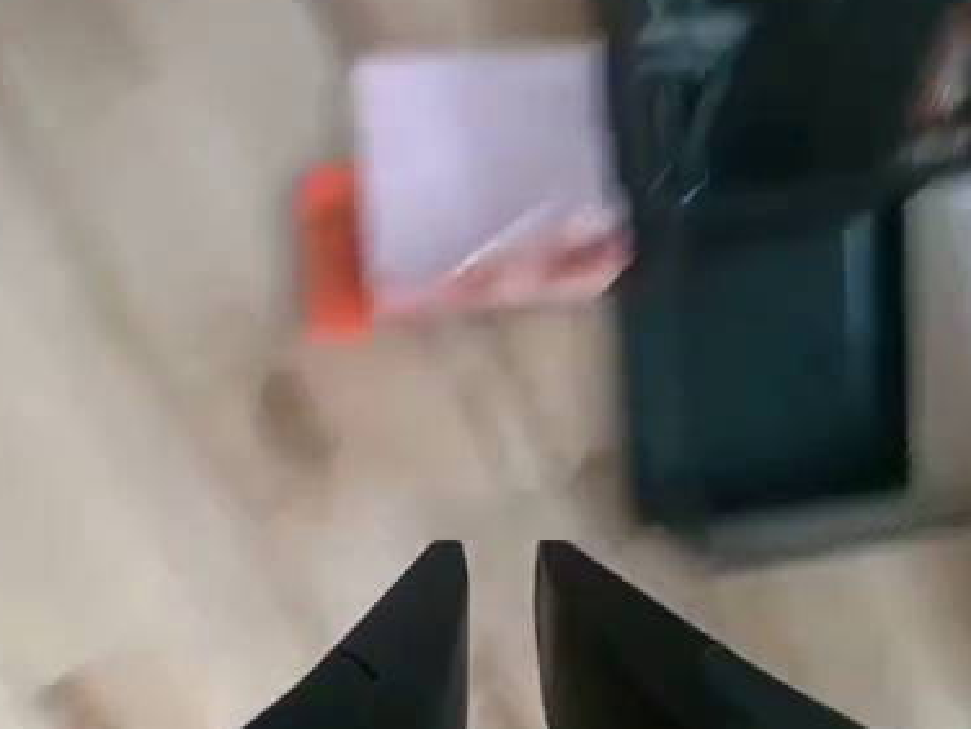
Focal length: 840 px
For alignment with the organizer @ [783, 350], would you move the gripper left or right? right
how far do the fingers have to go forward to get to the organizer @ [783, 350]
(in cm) That'd be 17.4 cm.
